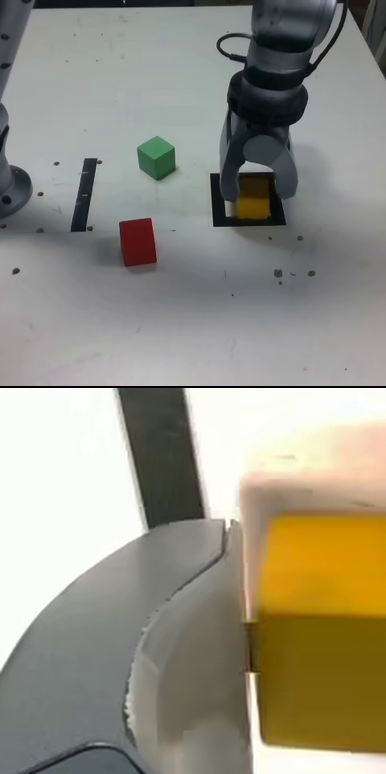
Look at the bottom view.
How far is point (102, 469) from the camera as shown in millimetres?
174

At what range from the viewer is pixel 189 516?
17.6 cm

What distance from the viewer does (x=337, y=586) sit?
13.3cm

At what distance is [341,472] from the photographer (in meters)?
0.161

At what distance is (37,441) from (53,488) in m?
0.013

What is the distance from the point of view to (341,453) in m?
0.158

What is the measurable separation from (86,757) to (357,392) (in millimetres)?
108

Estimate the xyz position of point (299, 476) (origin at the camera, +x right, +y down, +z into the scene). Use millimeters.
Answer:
(26, -25, 164)

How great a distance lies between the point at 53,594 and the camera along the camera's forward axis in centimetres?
20.0

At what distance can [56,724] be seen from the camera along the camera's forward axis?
7.9 cm

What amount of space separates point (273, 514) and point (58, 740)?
10.6 cm

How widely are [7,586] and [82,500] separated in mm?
40

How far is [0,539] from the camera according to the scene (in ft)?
0.631

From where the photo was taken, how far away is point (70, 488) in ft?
0.586

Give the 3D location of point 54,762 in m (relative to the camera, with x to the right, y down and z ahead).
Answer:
(-0.015, 0.020, 0.074)

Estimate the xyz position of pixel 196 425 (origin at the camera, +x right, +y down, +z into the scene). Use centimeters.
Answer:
(0.1, -3.7, 16.2)
